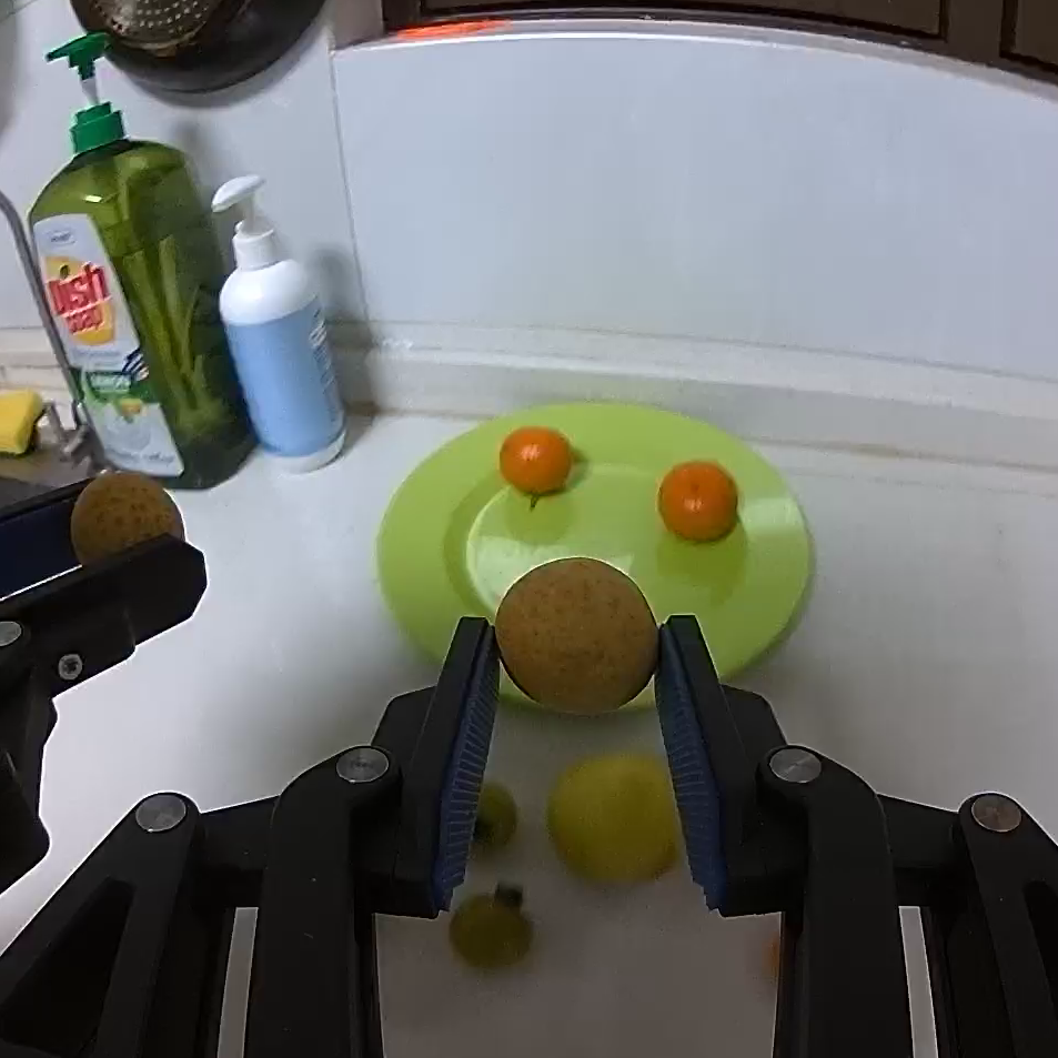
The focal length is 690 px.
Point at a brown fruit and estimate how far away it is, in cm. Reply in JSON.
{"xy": [575, 627], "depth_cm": 11.1}
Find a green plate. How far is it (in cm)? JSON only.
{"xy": [457, 537], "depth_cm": 36.2}
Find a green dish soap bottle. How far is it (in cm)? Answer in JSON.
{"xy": [124, 241], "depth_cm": 30.6}
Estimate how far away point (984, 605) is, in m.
0.320
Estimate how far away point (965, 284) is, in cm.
36.5
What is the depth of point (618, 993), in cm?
18.4
